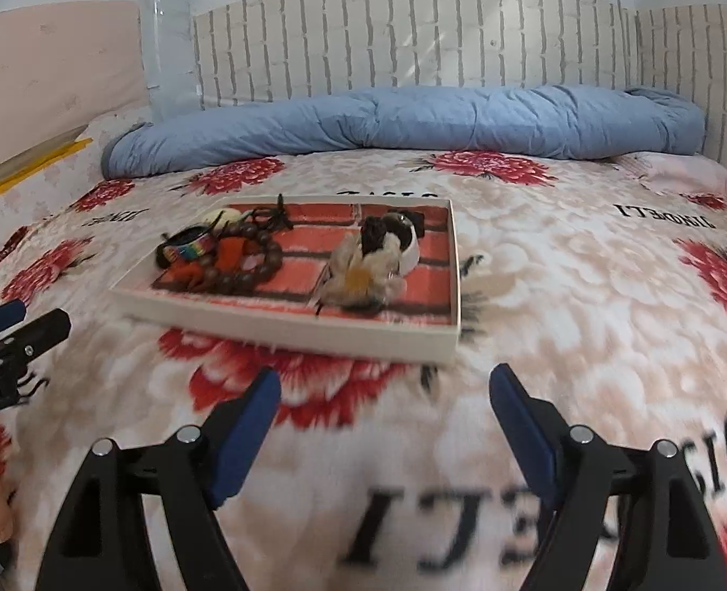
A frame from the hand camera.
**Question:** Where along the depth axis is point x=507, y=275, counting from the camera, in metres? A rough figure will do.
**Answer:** ~0.30 metres

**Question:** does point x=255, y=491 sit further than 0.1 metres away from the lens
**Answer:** yes

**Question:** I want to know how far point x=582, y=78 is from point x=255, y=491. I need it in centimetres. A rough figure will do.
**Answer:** ~146 centimetres

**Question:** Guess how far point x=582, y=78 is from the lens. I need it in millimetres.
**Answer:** ~839 millimetres

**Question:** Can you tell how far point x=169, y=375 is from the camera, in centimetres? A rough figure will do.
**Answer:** ~23 centimetres

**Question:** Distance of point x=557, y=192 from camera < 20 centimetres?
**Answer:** no

